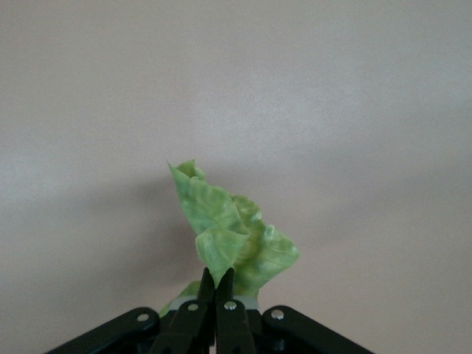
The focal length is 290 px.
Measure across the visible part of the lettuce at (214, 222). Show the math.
True span ≈ 7.3 cm
Opposite edges: (175, 181), (268, 279)
Span in the image = √((268 − 175)² + (279 − 181)²) = 135 px
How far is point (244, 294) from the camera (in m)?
0.153
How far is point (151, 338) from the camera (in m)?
0.106
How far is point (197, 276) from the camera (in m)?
0.319
